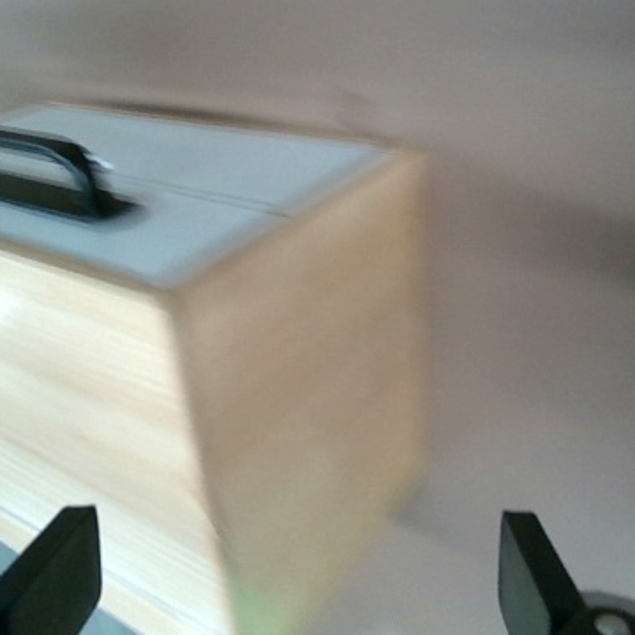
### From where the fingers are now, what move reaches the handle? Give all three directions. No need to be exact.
The TCP reaches the handle after a tool-frame translation of 6 inches to the left, 3 inches up and 8 inches forward.

